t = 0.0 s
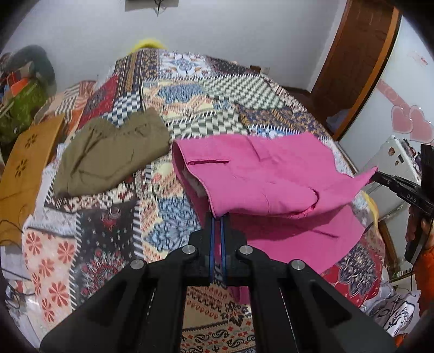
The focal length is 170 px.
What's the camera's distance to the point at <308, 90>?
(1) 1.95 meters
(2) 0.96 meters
1
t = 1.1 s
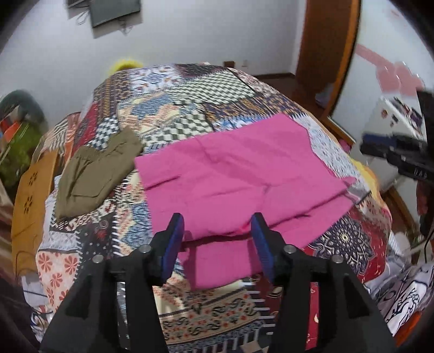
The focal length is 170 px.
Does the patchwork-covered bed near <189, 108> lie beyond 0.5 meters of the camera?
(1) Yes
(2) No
2
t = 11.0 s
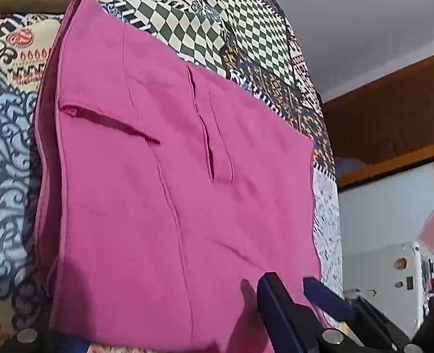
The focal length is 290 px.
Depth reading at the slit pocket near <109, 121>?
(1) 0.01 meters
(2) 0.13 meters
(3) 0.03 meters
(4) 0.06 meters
2
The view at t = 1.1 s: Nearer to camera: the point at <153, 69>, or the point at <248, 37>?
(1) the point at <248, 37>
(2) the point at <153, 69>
2
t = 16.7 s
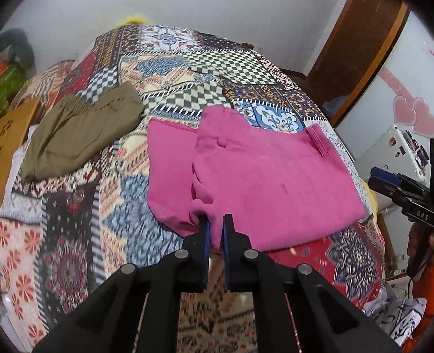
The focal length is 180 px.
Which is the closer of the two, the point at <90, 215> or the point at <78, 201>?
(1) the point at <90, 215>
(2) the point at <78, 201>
1
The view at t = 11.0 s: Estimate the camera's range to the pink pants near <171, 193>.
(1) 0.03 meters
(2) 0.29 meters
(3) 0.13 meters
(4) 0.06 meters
3
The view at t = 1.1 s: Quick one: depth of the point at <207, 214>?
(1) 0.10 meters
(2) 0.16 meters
2
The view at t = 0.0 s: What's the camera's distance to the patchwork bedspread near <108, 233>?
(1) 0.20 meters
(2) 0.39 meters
1
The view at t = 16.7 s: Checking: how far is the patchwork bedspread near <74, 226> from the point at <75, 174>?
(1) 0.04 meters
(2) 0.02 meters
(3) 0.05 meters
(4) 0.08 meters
4
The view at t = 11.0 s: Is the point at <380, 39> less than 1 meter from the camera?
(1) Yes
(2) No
2
